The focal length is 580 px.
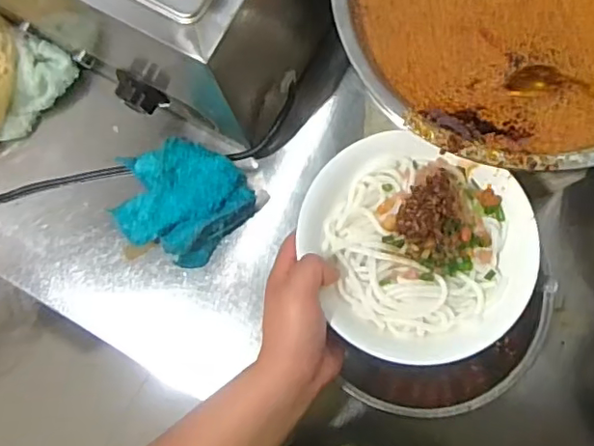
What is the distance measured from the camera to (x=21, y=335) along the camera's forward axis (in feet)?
3.404

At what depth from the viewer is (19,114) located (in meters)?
0.613

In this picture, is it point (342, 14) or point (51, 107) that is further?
point (51, 107)

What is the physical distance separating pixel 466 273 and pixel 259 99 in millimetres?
252

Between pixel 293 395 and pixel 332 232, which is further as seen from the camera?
pixel 332 232

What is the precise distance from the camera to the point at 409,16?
482 millimetres

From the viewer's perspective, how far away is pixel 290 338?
1.313 ft

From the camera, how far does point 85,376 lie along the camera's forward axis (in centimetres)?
146.7

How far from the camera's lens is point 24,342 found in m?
1.058

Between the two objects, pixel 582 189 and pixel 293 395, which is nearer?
pixel 293 395

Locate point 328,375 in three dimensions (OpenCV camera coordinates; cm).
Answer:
(2.3, 10.9, 41.8)

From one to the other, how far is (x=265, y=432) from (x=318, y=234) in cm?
14.9

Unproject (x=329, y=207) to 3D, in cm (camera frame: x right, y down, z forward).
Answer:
(2.5, -1.3, 45.8)

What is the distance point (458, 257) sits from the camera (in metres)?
0.432

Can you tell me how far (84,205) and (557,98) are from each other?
456 millimetres

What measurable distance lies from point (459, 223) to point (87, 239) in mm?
380

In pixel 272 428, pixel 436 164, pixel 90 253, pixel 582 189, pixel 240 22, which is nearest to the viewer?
pixel 272 428

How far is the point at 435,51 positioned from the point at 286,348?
0.874ft

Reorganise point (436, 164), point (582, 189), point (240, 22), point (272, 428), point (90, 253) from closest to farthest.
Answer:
point (272, 428) < point (436, 164) < point (240, 22) < point (90, 253) < point (582, 189)

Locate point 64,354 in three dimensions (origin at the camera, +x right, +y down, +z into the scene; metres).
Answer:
(-0.572, 0.324, 1.430)

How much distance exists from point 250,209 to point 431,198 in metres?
0.209

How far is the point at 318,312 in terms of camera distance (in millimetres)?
408

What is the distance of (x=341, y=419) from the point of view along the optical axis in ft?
1.814
